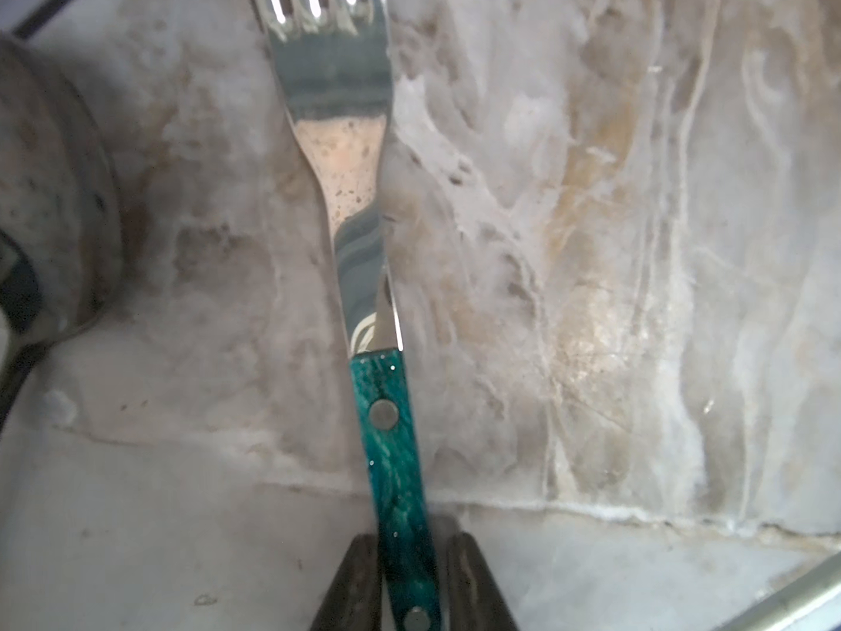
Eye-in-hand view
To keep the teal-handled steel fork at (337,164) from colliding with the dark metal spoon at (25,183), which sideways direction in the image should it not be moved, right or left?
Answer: Left
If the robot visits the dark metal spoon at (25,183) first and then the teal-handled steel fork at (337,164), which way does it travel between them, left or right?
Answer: Right
